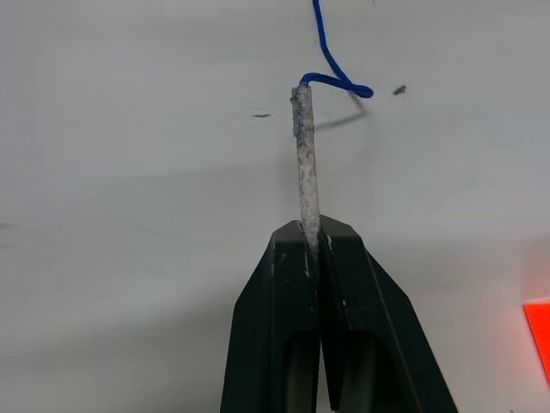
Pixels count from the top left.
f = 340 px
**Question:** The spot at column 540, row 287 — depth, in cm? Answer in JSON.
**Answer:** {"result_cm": 12.5}

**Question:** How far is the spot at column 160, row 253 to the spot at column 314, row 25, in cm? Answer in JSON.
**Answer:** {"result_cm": 11.8}

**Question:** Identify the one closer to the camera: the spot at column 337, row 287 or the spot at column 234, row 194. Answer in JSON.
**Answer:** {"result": "spot at column 337, row 287"}

